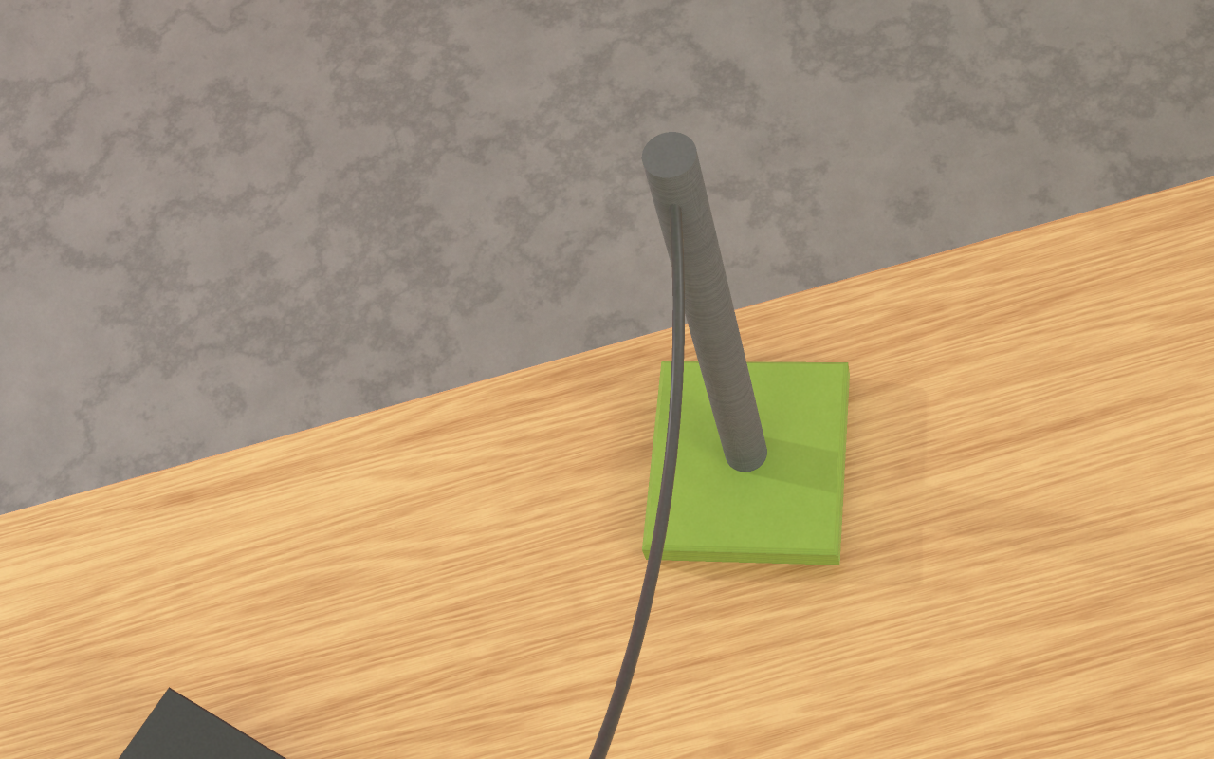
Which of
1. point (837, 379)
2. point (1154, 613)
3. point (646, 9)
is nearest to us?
point (1154, 613)

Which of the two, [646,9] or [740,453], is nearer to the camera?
[740,453]

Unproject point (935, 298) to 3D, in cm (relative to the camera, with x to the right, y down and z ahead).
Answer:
(15.2, -3.8, 89.8)

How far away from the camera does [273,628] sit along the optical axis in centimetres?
87.7

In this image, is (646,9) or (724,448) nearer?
(724,448)

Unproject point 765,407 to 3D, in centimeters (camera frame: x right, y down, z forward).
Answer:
(7.1, 1.3, 86.9)

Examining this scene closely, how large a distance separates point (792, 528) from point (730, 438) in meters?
0.049

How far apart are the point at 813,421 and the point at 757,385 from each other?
0.104ft

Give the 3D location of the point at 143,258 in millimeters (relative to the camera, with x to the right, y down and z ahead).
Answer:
(-470, -123, 1969)

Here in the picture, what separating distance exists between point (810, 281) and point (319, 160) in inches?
20.93

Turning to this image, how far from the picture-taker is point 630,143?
1.930m

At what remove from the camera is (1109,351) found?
0.869 metres

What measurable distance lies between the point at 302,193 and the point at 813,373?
1186 mm

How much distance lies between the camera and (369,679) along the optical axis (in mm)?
857

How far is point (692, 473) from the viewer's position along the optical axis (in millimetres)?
860

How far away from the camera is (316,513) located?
0.901 m

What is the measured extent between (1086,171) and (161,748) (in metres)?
1.242

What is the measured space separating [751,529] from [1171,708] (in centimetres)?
18.8

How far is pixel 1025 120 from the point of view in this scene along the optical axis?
1.861 m

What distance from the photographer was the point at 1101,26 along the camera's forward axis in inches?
74.69

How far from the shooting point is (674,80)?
6.422 ft

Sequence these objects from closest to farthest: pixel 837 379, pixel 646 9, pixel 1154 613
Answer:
pixel 1154 613
pixel 837 379
pixel 646 9
